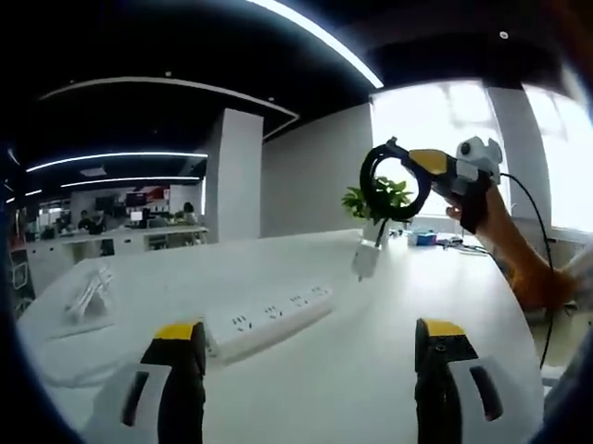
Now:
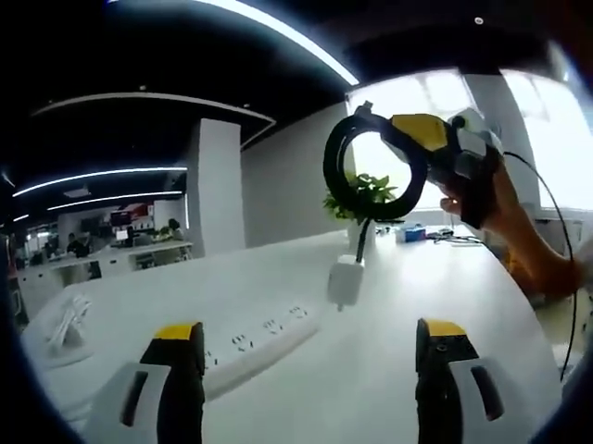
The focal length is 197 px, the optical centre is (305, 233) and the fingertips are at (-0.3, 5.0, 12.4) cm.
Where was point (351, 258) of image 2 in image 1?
[371, 243]
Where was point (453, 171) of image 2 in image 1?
[450, 189]
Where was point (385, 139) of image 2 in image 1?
[404, 164]
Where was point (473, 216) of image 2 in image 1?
[471, 225]
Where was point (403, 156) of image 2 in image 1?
[415, 176]
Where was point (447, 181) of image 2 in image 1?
[450, 194]
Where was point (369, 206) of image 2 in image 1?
[386, 208]
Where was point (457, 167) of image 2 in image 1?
[453, 187]
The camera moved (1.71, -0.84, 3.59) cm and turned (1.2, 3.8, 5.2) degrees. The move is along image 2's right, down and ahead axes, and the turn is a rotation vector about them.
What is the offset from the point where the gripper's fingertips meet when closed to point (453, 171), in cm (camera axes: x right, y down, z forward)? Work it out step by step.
Same point in image 1: (450, 189)
Lens distortion: too large to triangulate
Depth ≈ 13.9 cm
Right of the camera ≈ 13.9 cm
Down from the camera ≈ -5.8 cm
From the fingertips = (right, down, depth) − fingertips = (13.9, -5.8, 13.9) − (-0.3, 5.0, 12.4) = (14.2, -10.8, 1.5) cm
Between the fingers? no
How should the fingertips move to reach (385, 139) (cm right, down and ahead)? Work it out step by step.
Same point in image 1: (404, 164)
Lens distortion: too large to triangulate
Depth ≈ 13.9 cm
Right of the camera ≈ 6.7 cm
Down from the camera ≈ -7.8 cm
From the fingertips = (right, down, depth) − fingertips = (6.7, -7.8, 13.9) − (-0.3, 5.0, 12.4) = (7.0, -12.8, 1.5) cm
Between the fingers? no
